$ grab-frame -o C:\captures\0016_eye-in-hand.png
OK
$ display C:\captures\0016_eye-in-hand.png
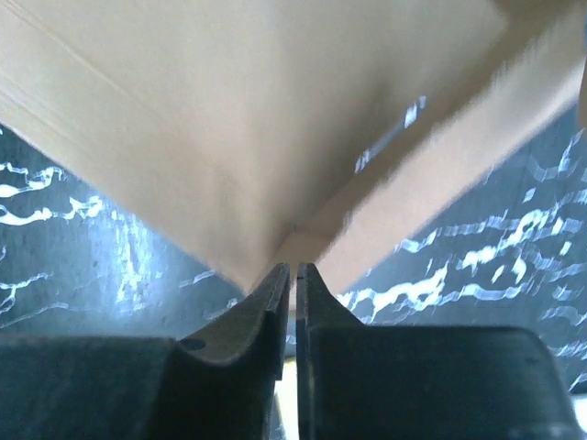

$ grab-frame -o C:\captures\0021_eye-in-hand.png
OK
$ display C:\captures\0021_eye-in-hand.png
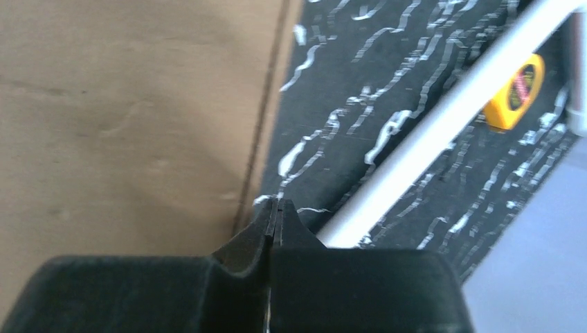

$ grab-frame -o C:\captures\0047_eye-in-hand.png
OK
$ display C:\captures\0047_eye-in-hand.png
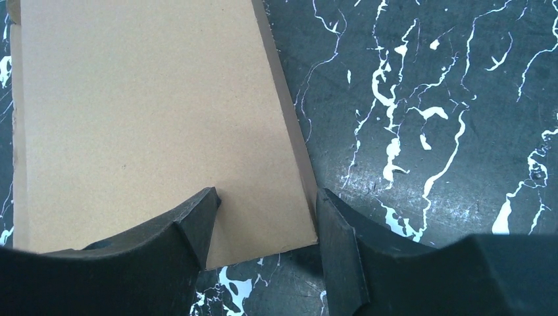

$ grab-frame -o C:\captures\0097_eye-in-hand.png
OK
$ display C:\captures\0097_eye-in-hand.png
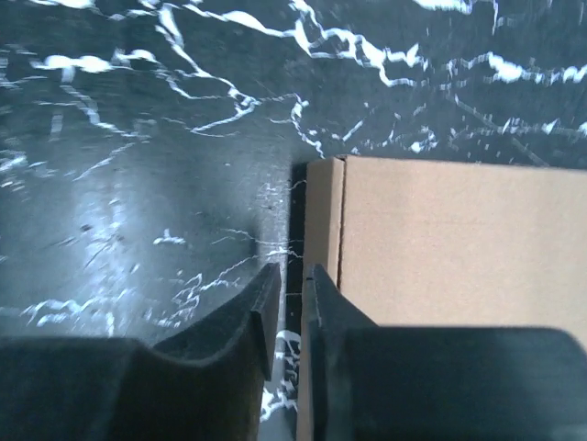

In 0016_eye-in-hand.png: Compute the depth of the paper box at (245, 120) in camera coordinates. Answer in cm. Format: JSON {"answer_cm": 26}
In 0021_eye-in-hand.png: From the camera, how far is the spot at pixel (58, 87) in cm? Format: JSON {"answer_cm": 13}
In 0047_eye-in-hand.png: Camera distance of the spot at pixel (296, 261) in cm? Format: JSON {"answer_cm": 20}
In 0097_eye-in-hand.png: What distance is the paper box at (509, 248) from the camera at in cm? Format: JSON {"answer_cm": 20}
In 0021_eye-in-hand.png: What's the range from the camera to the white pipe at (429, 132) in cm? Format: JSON {"answer_cm": 22}
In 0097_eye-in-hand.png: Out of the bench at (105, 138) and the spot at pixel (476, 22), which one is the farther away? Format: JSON {"answer": "spot at pixel (476, 22)"}
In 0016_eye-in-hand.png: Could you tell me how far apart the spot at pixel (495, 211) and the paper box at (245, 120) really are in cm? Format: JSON {"answer_cm": 21}
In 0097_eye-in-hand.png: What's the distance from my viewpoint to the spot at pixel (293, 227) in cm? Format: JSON {"answer_cm": 24}
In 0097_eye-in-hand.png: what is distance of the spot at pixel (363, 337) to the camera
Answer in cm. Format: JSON {"answer_cm": 3}
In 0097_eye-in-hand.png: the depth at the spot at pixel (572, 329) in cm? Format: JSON {"answer_cm": 22}
